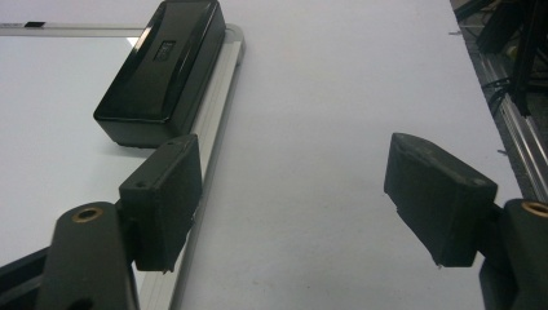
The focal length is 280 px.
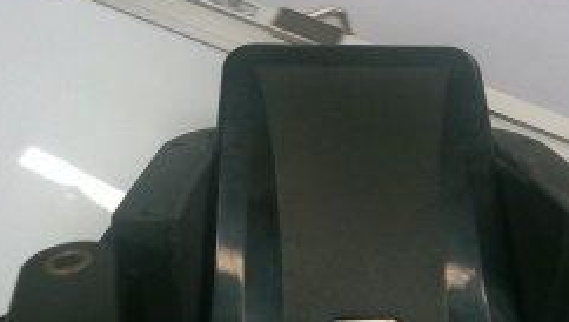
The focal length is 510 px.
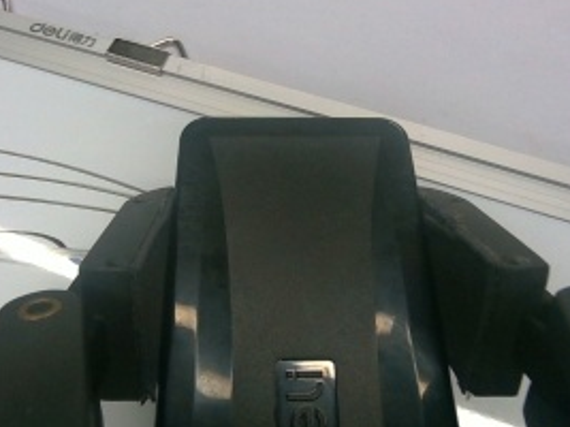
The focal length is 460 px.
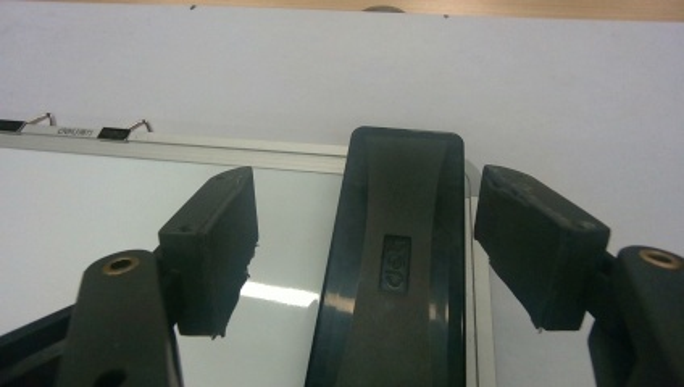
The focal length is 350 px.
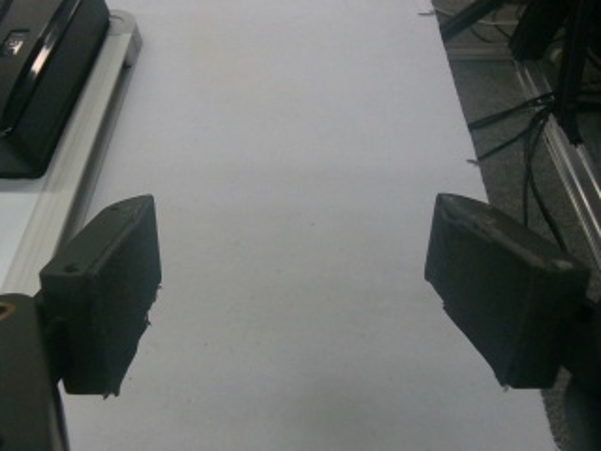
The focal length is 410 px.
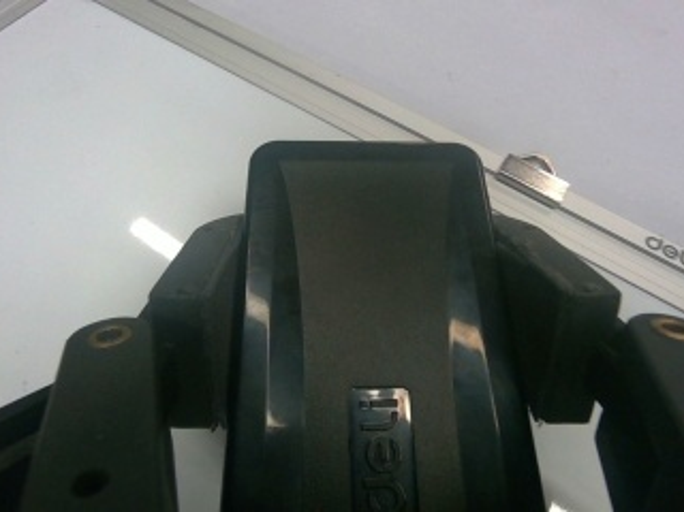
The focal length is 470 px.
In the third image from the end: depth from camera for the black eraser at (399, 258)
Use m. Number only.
0.127
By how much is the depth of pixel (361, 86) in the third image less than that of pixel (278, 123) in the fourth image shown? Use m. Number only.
0.055
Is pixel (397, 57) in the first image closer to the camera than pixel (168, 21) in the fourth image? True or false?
True
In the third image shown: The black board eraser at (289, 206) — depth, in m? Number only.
0.083
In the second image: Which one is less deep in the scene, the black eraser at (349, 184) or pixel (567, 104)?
black eraser at (349, 184)
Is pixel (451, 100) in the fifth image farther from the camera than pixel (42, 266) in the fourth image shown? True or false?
True
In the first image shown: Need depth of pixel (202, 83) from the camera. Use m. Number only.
0.197
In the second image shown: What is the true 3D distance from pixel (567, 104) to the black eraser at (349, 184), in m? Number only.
0.091
